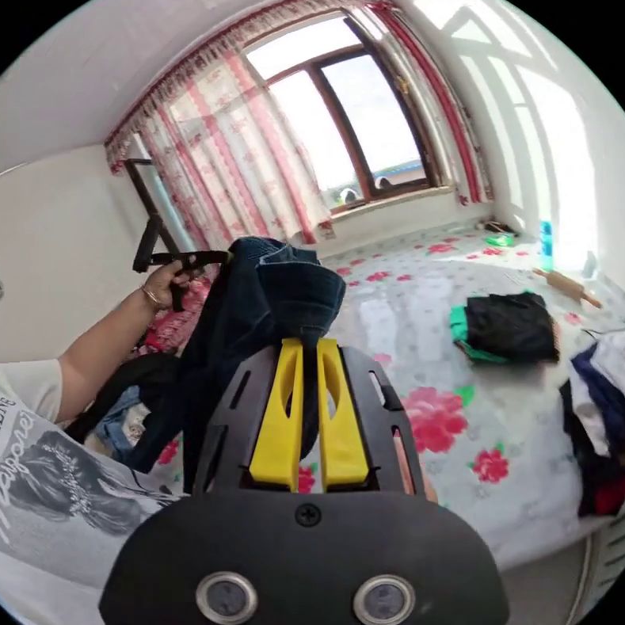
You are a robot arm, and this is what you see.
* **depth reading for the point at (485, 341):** 51.7 centimetres
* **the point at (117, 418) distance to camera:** 69.0 centimetres
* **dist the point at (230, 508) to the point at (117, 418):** 116.4 centimetres
